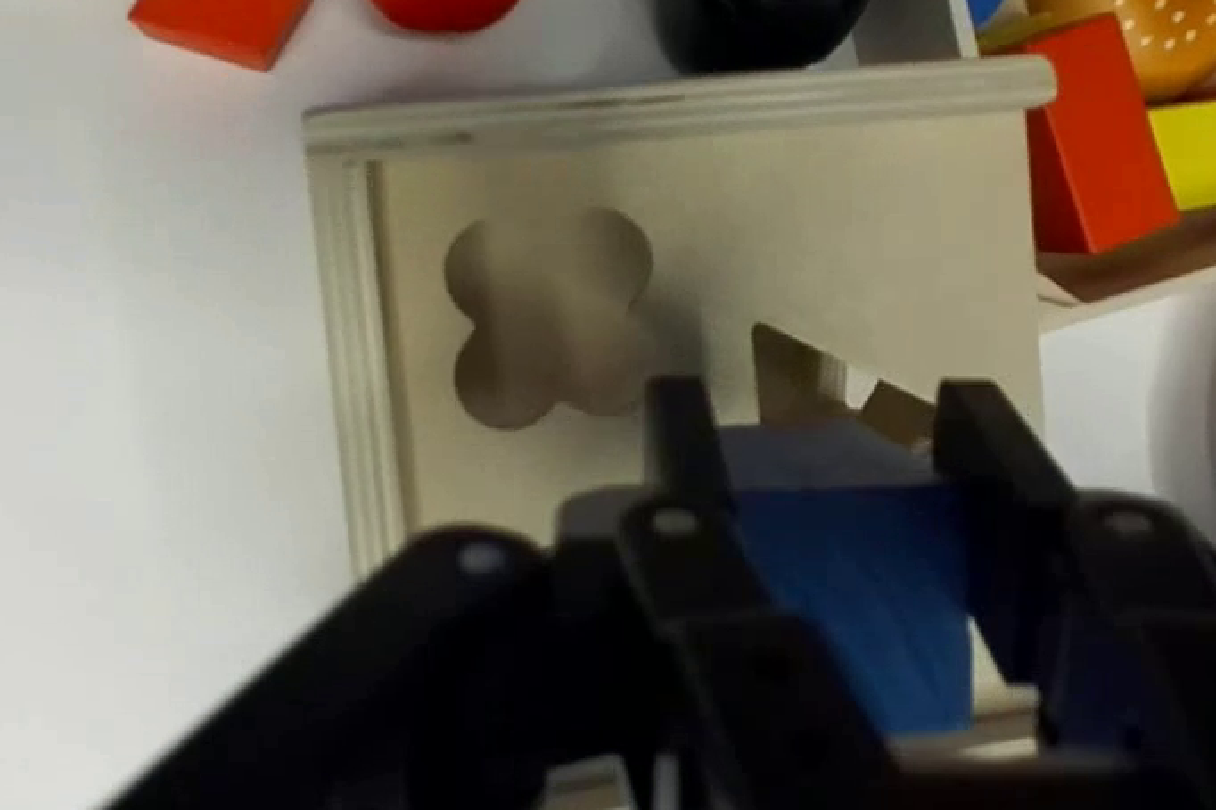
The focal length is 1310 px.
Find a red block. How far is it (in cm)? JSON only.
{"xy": [1097, 175], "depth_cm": 35.4}
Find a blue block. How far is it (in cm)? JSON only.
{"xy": [851, 550], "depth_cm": 15.3}
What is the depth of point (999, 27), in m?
0.382
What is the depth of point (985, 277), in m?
0.255
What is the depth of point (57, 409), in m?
0.345
